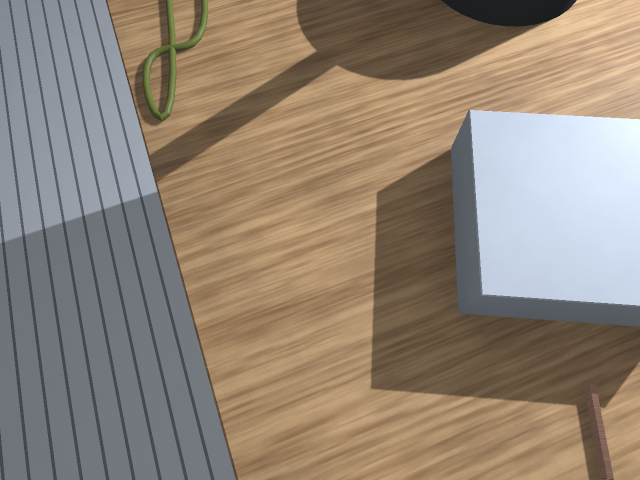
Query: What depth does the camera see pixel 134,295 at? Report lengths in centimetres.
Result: 113.7
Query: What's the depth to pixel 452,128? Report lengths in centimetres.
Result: 37.8
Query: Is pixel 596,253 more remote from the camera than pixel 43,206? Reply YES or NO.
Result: NO
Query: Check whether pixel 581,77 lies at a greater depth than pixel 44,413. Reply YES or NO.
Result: NO
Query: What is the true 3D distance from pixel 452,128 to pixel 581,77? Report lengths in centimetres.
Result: 13.7
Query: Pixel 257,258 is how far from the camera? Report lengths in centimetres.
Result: 33.4
